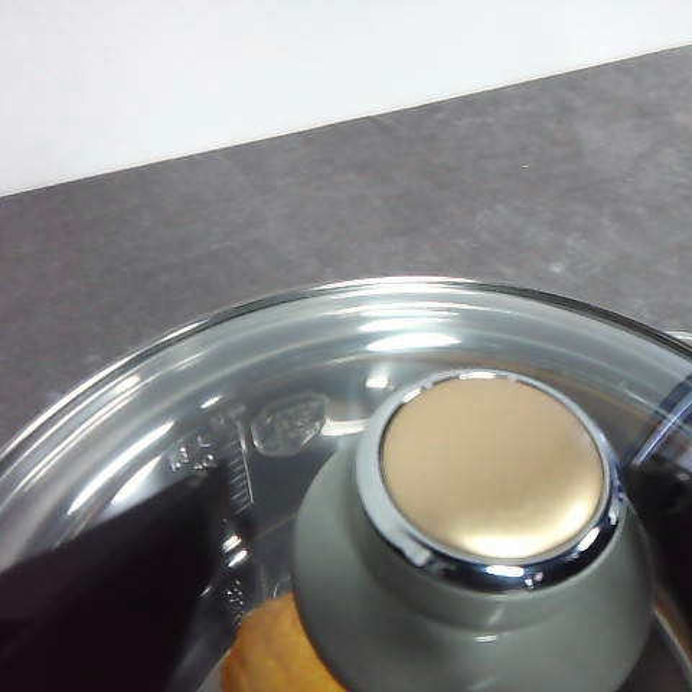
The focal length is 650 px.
Is the lid near (271, 385) leftward or rightward of the gripper? It's left for the lid near (271, 385).
The lid near (271, 385): how far in front of the fingers, along the direction the hand points? Something like 8.3 cm.
